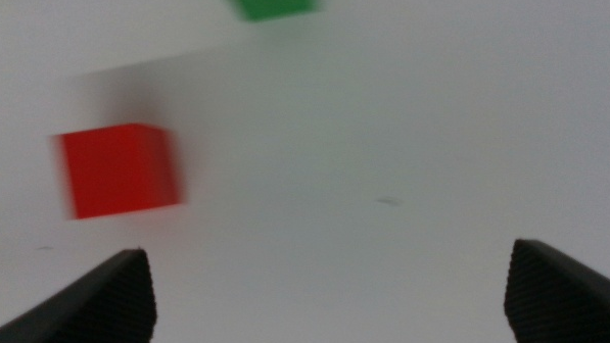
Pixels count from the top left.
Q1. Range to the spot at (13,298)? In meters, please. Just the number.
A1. 0.310

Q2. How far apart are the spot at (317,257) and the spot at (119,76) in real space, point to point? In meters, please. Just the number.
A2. 0.181

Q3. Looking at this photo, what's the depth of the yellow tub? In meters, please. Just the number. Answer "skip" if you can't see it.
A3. skip

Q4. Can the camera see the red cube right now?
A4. yes

